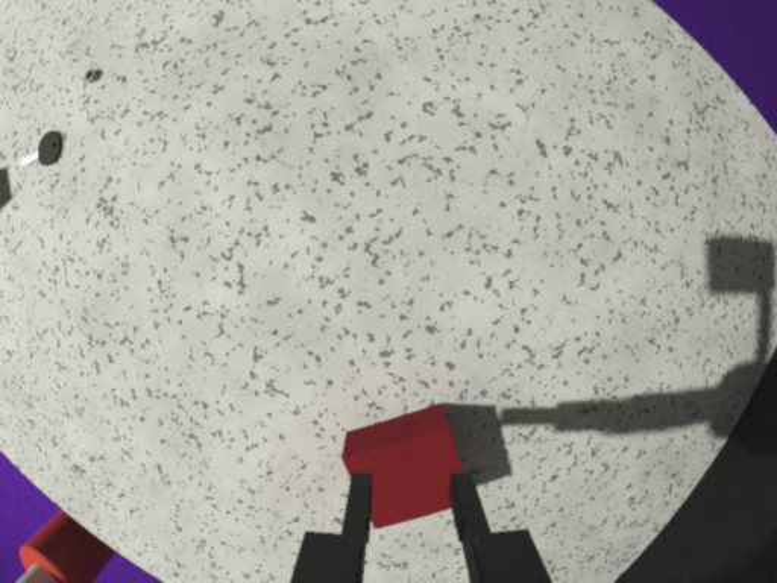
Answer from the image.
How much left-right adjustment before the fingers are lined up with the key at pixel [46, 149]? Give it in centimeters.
left by 27.0
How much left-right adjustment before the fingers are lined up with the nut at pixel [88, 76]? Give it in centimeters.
left by 23.1
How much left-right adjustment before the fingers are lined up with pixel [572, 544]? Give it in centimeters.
right by 14.2
